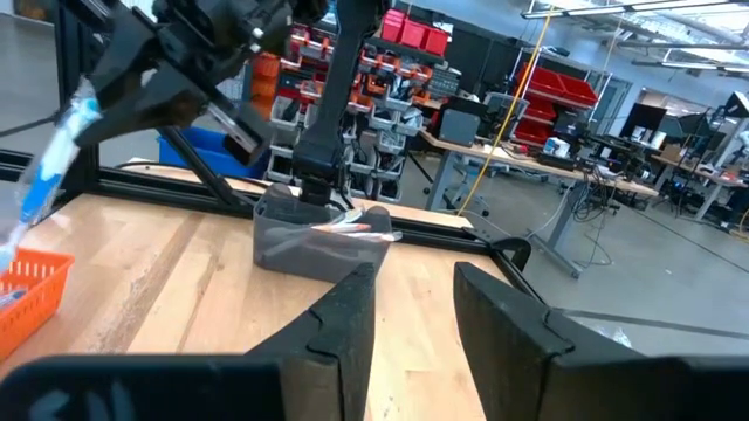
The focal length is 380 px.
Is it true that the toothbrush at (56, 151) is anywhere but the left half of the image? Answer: no
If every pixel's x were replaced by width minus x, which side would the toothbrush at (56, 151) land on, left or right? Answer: right
